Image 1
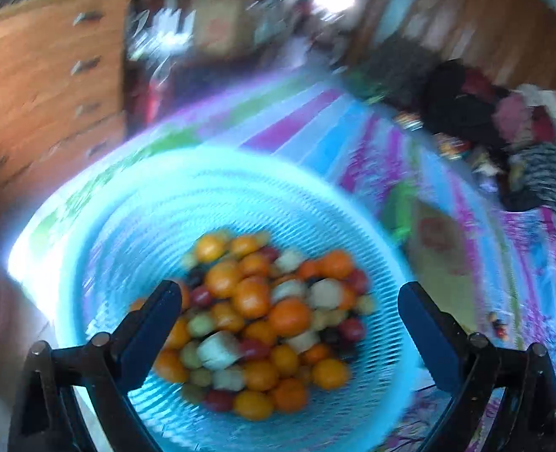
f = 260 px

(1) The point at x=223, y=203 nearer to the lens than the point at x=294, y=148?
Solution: Yes
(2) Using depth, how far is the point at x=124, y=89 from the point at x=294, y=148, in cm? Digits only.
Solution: 89.3
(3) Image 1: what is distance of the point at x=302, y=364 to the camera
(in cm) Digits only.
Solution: 24.4
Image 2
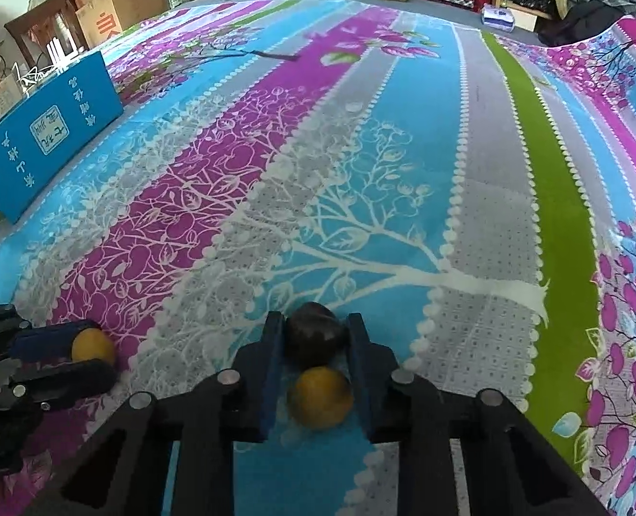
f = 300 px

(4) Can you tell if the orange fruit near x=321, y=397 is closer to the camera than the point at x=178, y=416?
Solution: No
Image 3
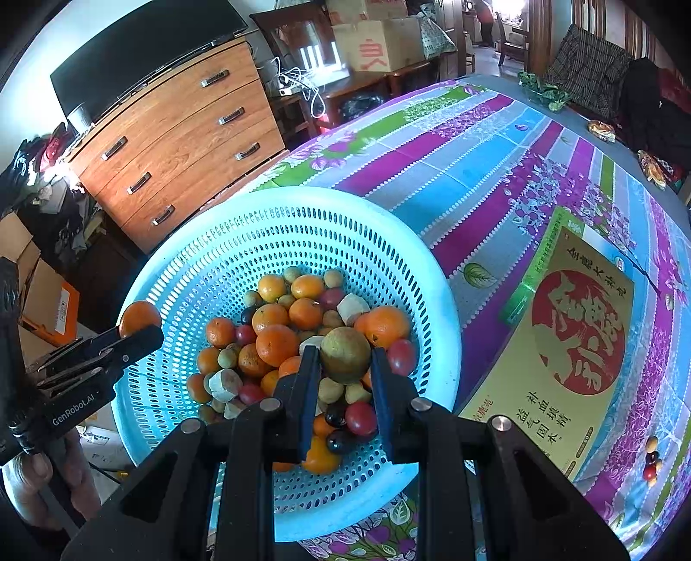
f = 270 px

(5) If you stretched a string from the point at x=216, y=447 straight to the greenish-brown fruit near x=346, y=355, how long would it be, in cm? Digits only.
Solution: 6.7
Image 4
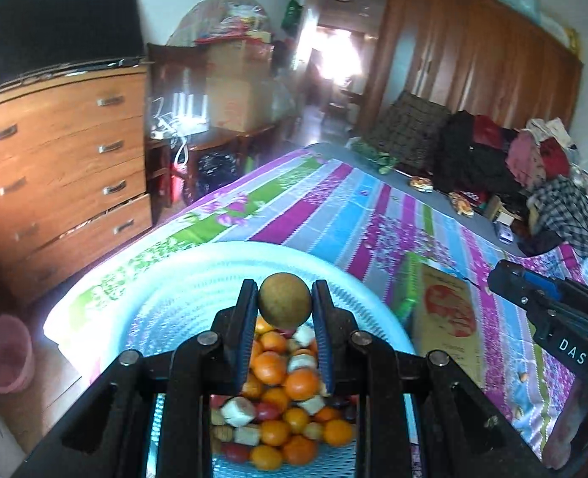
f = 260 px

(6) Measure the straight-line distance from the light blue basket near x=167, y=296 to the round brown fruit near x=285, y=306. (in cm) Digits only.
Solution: 22.6
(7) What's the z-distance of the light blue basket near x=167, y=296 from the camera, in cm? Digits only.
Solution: 27.7
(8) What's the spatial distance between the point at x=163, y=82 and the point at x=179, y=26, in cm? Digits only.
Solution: 38.1
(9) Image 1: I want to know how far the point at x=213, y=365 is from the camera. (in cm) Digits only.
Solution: 19.6
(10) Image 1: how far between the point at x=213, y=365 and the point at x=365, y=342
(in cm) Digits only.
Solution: 16.2
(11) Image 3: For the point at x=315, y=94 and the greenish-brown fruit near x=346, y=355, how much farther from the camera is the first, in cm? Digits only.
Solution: 78.8
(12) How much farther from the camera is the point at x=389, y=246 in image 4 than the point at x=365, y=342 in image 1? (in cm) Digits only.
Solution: 40.7
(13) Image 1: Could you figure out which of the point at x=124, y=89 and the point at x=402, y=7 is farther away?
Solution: point at x=402, y=7
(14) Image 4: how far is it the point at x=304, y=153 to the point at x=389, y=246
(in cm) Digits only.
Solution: 57.8
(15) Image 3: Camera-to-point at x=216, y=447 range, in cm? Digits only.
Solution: 6.1
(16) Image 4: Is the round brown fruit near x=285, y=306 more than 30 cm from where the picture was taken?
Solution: No
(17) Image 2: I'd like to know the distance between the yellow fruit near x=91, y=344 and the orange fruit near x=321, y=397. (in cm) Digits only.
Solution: 10.5
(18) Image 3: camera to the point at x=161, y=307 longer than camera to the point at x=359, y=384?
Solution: Yes
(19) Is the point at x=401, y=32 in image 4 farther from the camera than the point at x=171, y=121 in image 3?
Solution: Yes
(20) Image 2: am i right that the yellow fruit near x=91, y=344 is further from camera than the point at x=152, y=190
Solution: No
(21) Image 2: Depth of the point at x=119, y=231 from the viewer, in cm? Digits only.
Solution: 15.2
